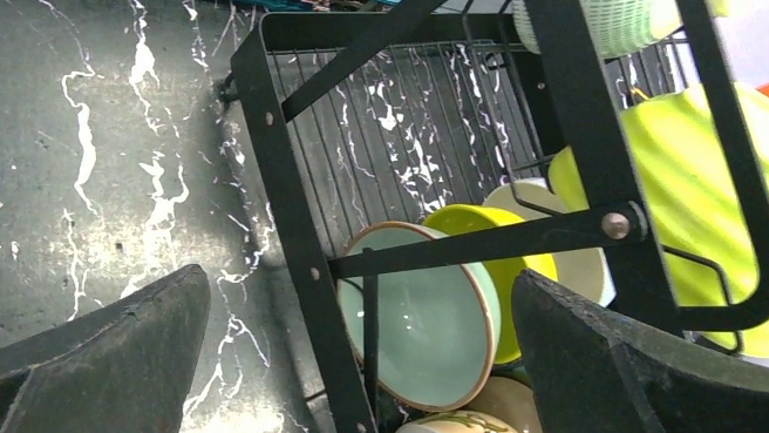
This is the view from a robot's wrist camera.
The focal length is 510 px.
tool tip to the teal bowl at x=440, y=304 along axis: 9 centimetres.
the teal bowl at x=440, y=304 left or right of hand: Right.
